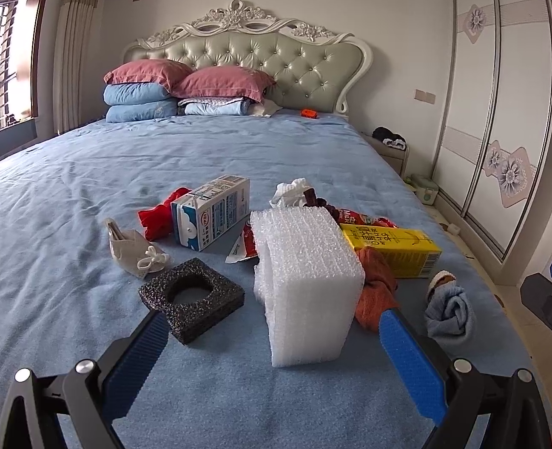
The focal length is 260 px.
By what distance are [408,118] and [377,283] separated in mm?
2184

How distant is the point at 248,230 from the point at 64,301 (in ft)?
0.714

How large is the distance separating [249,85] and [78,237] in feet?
4.716

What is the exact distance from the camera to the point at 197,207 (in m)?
0.252

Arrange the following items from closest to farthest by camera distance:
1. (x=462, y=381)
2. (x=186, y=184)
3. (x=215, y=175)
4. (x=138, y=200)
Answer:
(x=462, y=381), (x=138, y=200), (x=186, y=184), (x=215, y=175)

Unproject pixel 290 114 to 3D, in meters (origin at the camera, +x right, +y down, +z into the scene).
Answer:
(0.097, -0.722, 1.615)

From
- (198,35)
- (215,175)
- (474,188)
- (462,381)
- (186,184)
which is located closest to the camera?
(462,381)

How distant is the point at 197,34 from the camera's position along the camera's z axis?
1.653 m

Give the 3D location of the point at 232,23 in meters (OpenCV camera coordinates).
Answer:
(-0.337, -1.597, 1.603)

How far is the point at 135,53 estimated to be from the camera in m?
1.720

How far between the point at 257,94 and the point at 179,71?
0.617m

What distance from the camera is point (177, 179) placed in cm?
48.3

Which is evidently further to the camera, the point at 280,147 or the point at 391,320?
the point at 280,147

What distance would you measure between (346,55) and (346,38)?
0.152 meters

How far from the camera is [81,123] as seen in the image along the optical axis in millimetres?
1704

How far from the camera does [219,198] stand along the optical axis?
28.2 centimetres

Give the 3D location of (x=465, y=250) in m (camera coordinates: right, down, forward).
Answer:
(1.196, 0.146, 1.331)

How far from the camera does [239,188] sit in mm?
319

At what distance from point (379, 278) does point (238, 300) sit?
115mm

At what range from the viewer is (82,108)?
1675mm

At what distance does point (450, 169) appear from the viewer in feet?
5.670

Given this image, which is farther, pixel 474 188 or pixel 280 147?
pixel 474 188

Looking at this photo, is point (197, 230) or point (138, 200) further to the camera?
point (138, 200)
